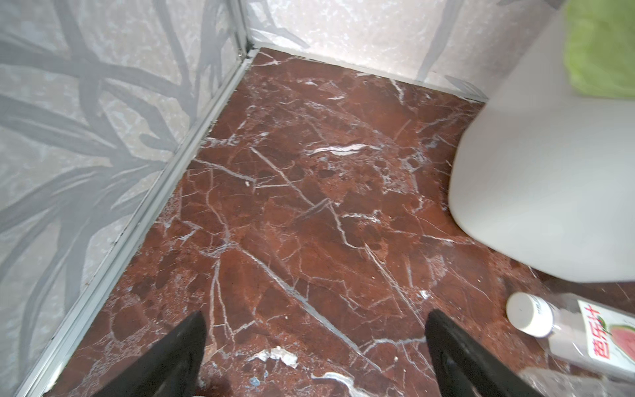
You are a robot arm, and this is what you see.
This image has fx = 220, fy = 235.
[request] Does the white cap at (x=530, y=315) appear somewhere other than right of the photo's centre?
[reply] No
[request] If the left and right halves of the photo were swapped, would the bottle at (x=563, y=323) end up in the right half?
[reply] No
